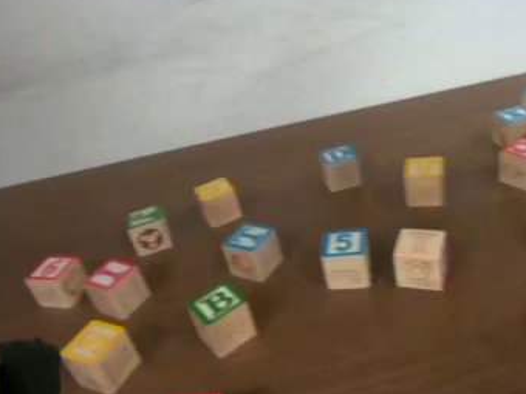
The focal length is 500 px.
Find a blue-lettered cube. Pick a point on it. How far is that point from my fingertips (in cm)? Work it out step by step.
Where the fingertips would meet: at (302, 362), depth ≈ 9.5 cm
Blue-lettered cube: at (345, 243), depth ≈ 35.1 cm
Ahead = object depth − fingertip depth = 35.1 − 9.5 = 25.6 cm
Right of the fingertips ≈ 2.8 cm
Down from the fingertips ≈ 0.7 cm
Distance = √(ahead² + right² + down²) = √(25.6² + 2.8² + 0.7²) = 25.8 cm
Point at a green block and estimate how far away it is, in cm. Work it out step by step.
Pixel: (222, 300)
Edge pixels: (198, 316), (238, 289)
Span in pixels = √((238 − 198)² + (316 − 289)²) = 48 px
Real span ≈ 3.0 cm
Depth = focal length × real span / span in pixels = 500 × 3.0 / 48 = 31.2 cm
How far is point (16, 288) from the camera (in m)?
0.433
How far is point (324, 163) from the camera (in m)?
0.461
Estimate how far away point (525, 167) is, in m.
0.406
